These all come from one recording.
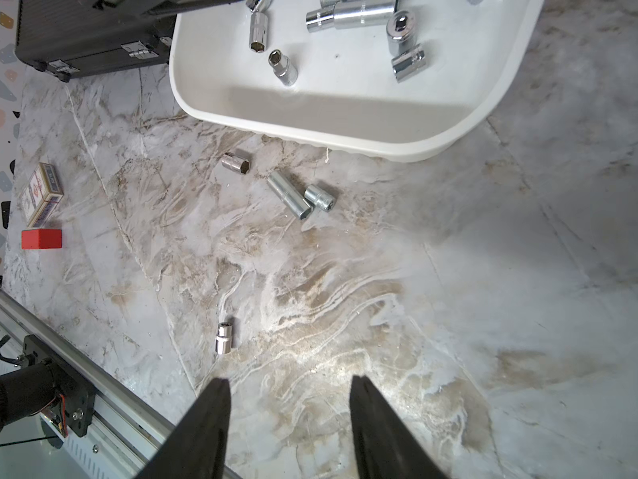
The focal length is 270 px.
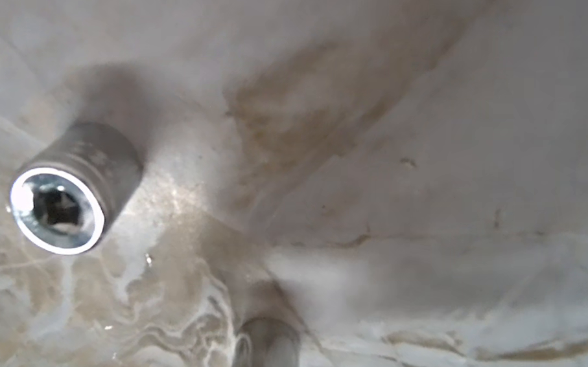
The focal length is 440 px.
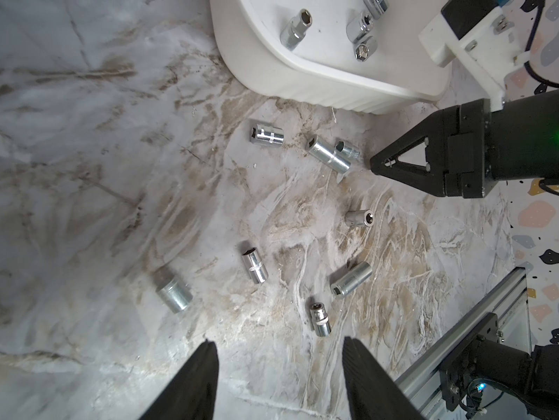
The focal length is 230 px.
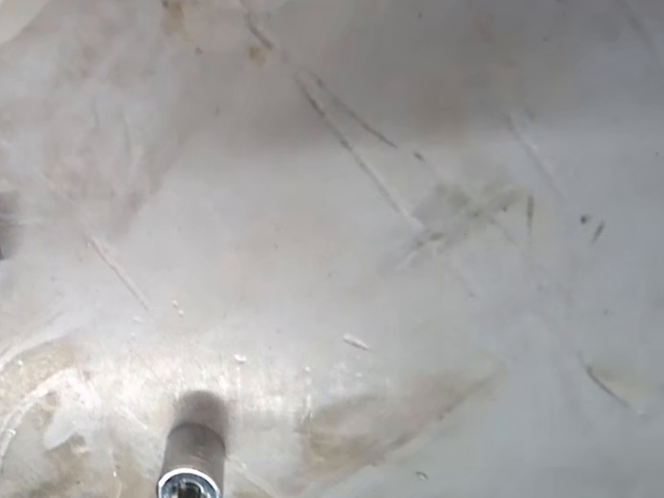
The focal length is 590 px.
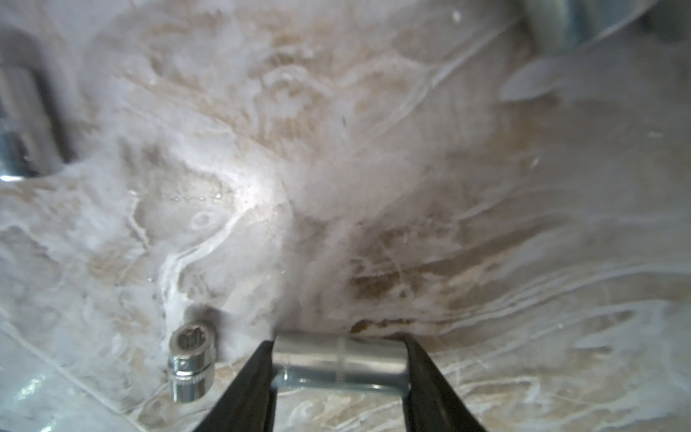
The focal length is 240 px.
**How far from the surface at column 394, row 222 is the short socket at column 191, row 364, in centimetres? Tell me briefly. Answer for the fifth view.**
Around 8.5 cm, point to point.

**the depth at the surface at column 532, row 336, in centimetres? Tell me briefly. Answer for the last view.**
Around 9.1 cm.

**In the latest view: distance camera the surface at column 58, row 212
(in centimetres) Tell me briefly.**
7.9 cm from the camera.

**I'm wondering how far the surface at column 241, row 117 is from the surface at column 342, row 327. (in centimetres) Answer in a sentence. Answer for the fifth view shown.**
That's roughly 7.6 cm.

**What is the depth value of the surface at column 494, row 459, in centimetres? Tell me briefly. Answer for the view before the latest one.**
Estimated at 19.8 cm.

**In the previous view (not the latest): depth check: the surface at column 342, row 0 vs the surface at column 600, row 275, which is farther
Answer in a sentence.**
The surface at column 600, row 275 sits farther back.

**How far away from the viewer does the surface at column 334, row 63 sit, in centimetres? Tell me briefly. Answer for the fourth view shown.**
Maybe 15.9 cm.

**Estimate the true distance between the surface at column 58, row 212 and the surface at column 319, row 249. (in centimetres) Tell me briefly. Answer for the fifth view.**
Somewhere around 8.6 cm.

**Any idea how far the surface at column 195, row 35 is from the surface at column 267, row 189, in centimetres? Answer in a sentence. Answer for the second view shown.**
They're about 3.5 cm apart.

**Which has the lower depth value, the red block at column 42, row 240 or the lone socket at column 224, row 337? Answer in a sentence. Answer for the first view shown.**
The lone socket is closer to the camera.

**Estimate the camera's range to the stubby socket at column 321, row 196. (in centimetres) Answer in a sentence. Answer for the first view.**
The depth is 22.6 cm.

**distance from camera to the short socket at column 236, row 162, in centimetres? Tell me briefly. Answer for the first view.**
Around 25.5 cm.

